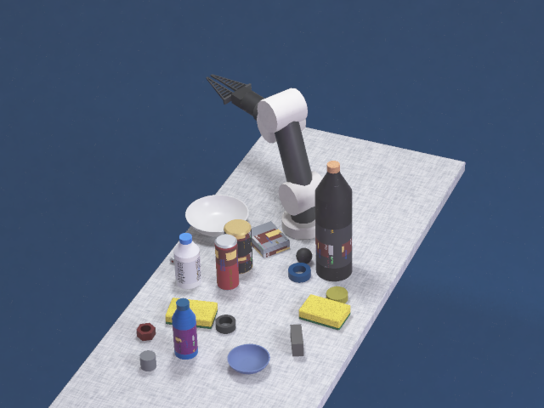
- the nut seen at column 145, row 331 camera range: 13.3 ft
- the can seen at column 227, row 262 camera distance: 13.5 ft
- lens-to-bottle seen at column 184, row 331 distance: 12.9 ft
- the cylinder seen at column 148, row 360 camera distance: 12.9 ft
